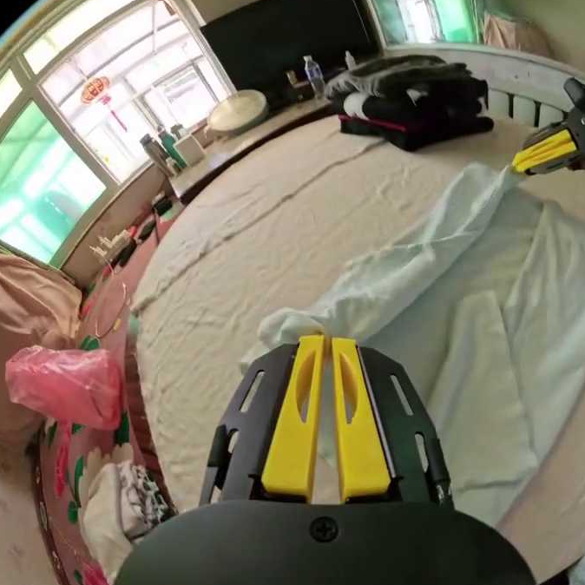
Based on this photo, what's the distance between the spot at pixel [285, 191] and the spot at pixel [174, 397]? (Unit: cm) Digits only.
49.6

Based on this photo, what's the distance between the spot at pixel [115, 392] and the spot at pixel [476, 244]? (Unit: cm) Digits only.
86.5

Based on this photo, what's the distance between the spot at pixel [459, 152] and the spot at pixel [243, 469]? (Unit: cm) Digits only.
66.6

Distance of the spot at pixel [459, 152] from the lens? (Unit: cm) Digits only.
43.7

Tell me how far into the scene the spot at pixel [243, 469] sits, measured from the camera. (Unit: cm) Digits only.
5.7

